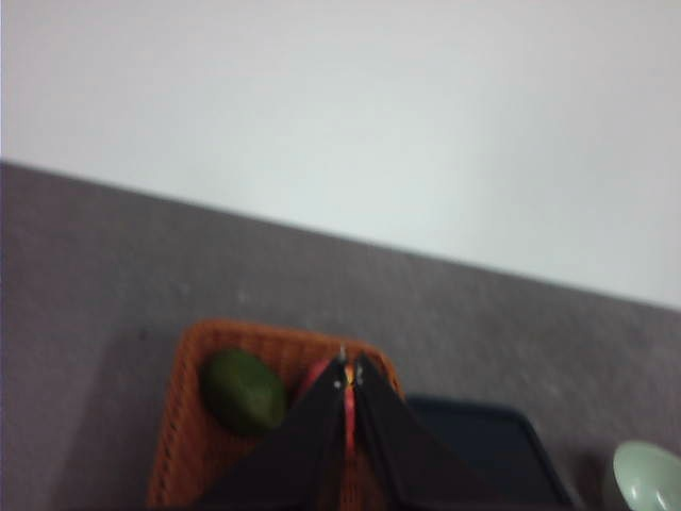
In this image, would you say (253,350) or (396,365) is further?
(396,365)

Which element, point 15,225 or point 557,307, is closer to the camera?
point 15,225

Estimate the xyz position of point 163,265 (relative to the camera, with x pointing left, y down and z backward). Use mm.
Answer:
(225, 13, -572)

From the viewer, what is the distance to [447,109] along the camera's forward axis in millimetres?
690

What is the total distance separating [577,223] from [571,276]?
12.7 centimetres

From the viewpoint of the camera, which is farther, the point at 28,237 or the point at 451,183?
the point at 451,183

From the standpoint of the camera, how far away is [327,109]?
66.4cm

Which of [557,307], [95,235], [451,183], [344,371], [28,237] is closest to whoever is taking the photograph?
[344,371]

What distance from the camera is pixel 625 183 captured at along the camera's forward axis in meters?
0.814

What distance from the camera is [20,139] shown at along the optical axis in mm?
625

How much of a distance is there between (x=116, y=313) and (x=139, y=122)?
278 mm

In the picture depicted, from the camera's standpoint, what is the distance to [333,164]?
71.4 cm

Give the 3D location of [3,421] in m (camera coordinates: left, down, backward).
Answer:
(0.263, 0.125, -0.362)

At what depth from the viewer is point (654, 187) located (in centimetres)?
83.1

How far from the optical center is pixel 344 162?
2.343 feet

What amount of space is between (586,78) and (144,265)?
648 mm

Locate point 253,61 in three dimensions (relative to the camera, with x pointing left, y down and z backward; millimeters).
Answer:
(127, -245, -615)

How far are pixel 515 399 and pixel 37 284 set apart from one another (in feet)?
1.783

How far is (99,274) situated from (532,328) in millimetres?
605

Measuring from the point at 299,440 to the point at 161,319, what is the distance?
45.8 centimetres

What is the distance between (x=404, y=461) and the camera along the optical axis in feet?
0.257

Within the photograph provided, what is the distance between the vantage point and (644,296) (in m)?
0.996

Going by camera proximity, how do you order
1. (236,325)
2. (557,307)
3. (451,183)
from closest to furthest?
(236,325) → (451,183) → (557,307)
